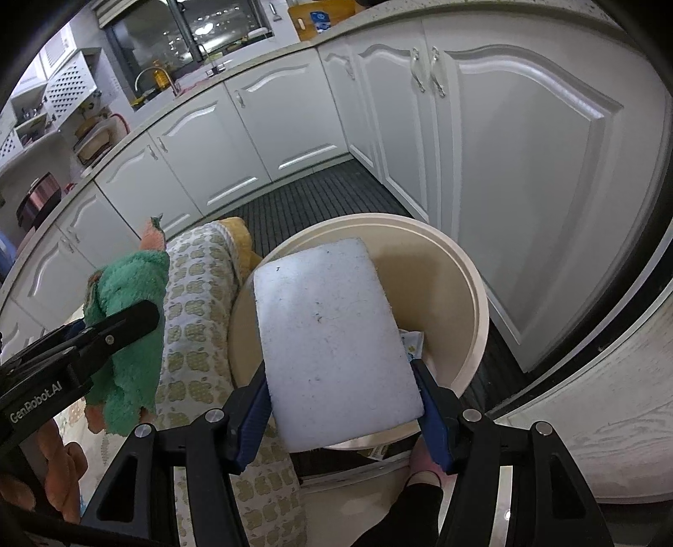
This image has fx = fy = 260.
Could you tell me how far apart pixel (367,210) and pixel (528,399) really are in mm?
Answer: 911
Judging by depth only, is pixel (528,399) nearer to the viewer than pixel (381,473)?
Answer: yes
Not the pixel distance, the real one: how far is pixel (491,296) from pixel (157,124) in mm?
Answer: 1548
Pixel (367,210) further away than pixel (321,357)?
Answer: yes
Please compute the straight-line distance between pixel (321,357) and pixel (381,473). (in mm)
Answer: 560
